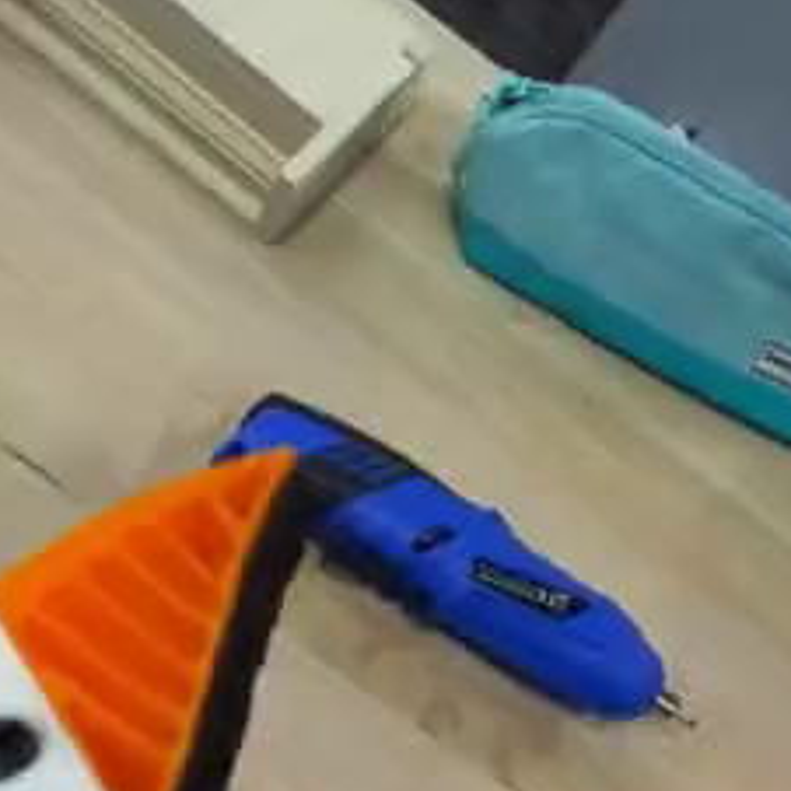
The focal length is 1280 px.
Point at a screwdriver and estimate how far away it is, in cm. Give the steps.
Pixel: (449, 586)
Opposite edges: (232, 427), (673, 699)
Size in the image = sqrt((673 - 232)**2 + (699 - 427)**2) = 518 px
Physical size ~ 21.0 cm
Depth = focal length * physical size / size in the image = 1280 * 21.0 / 518 = 51.9 cm
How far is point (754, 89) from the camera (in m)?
1.700
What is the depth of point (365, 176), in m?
0.612
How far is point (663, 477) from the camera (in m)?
0.616
